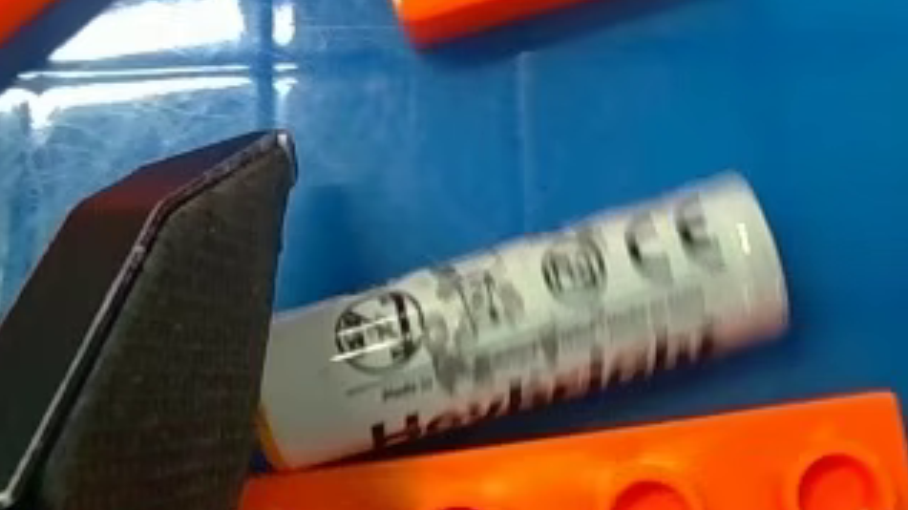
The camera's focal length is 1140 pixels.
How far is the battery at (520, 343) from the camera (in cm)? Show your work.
Real span ≈ 1.4 cm
Edge pixels: (491, 249), (538, 402)
Span in pixels = √((538 - 491)² + (402 - 249)²) = 160 px
Distance = focal length × real span / span in pixels = 1140 × 1.4 / 160 = 10.0 cm
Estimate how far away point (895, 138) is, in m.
0.113
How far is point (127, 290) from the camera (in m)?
0.069
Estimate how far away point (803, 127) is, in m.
0.113
